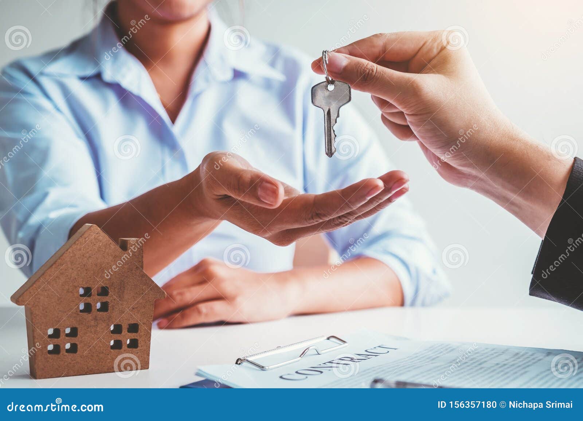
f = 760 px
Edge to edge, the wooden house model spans 0.106 m.
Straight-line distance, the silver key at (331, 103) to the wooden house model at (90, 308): 0.243 m.
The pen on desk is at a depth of 0.496 m.
